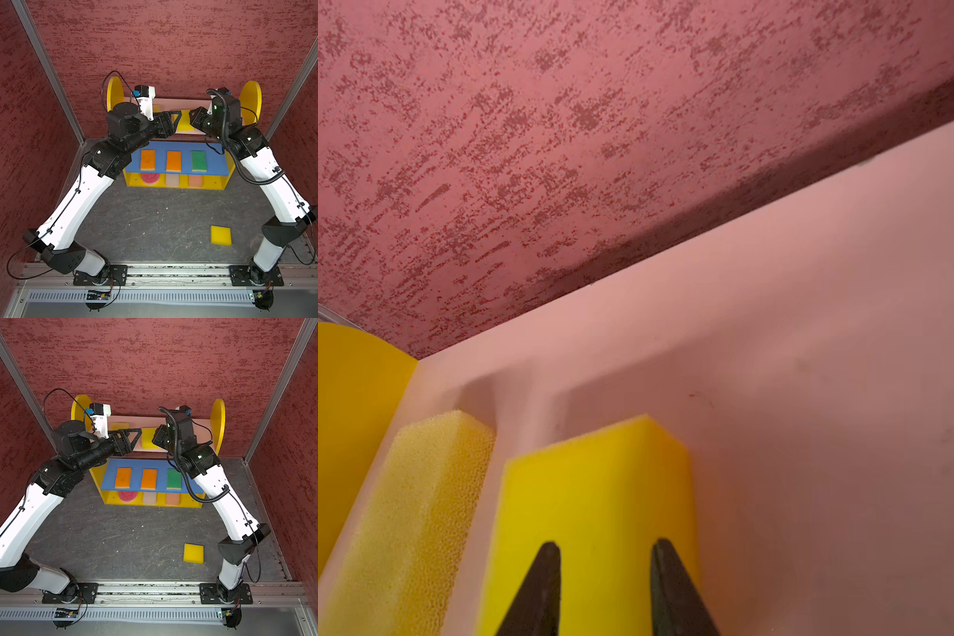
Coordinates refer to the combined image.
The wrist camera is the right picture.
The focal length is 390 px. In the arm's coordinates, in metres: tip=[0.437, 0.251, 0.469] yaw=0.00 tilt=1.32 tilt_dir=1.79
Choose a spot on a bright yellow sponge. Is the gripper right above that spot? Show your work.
Bright yellow sponge: at (592, 479)
Spot straight below the gripper: (628, 578)
Error right in the picture ≈ -0.011 m
Error up in the picture ≈ 0.028 m
Picture right, in the arm's axes = (cos(yaw), sin(yaw)) = (cos(0.00), sin(0.00)) = (1.000, 0.000)
Picture up, in the arm's axes = (-sin(yaw), cos(yaw)) = (0.000, 1.000)
Move = error right × picture right + error up × picture up = -0.011 × (1.000, 0.000) + 0.028 × (0.000, 1.000) = (-0.011, 0.028) m
New position = tip + move = (0.437, 0.251) + (-0.011, 0.028) = (0.426, 0.279) m
Distance to move = √((-0.011)² + 0.028²) = 0.030 m
Lined up (within 0.02 m)? 0.030 ≥ 0.02, so no
